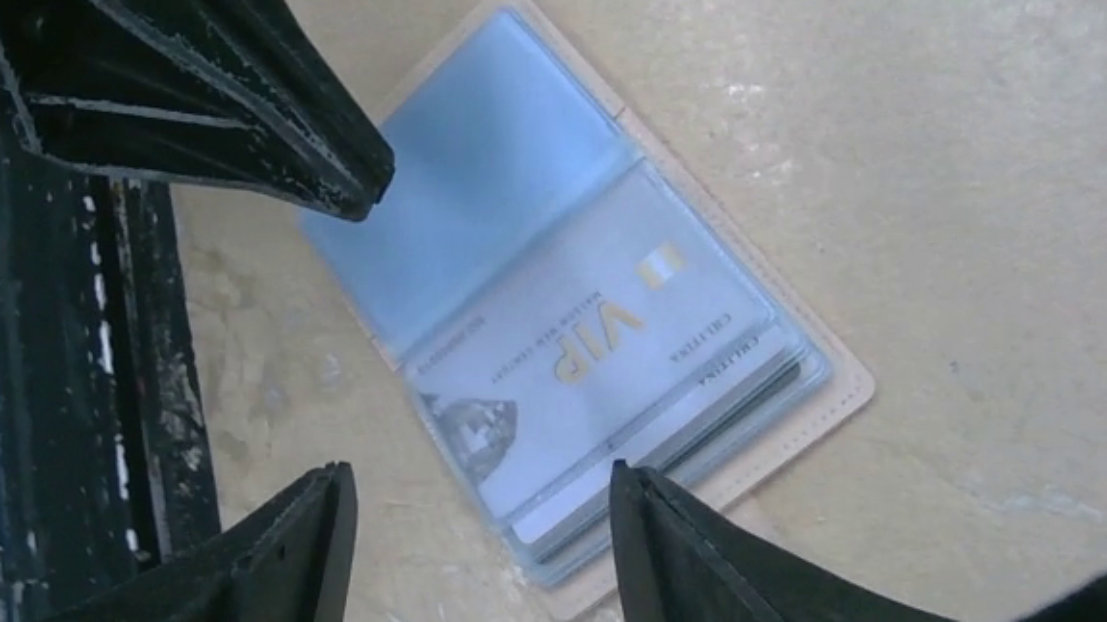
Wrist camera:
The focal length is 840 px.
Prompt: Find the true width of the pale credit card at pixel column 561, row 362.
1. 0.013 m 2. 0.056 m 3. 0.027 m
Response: 2

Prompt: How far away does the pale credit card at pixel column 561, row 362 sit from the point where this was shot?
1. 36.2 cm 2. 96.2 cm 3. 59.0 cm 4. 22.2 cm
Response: 4

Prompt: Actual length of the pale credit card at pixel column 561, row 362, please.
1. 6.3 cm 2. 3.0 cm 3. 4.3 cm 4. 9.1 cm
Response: 4

